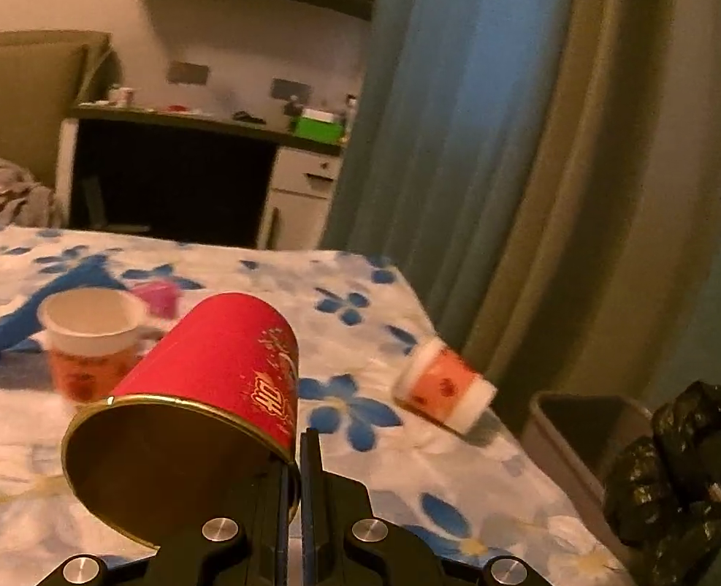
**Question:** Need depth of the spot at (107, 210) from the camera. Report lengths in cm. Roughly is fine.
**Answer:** 152 cm.

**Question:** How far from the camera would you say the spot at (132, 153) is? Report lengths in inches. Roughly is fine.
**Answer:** 57 in.

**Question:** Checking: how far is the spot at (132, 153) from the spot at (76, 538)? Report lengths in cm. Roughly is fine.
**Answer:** 158 cm.

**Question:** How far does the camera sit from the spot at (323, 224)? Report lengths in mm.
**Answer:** 1520 mm.

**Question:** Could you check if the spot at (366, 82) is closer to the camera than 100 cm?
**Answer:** No.

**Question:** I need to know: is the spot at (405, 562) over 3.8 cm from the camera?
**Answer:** Yes.

